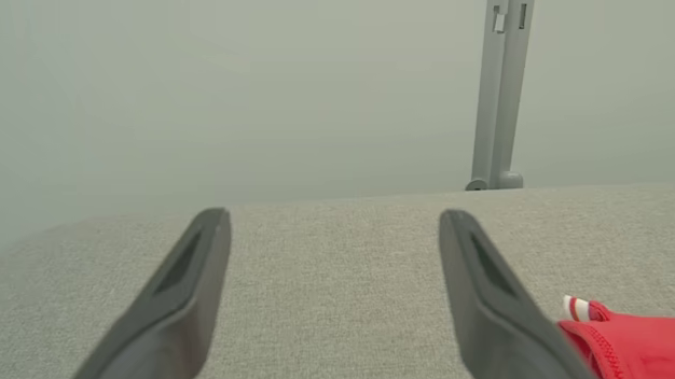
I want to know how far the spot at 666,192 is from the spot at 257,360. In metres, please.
~0.447 m
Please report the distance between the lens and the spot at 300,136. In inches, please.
~31.9 in
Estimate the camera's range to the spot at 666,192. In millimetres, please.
~534 mm
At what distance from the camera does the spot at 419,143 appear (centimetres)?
~82.8 cm
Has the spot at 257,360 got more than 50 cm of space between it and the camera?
no
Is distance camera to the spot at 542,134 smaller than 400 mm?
no
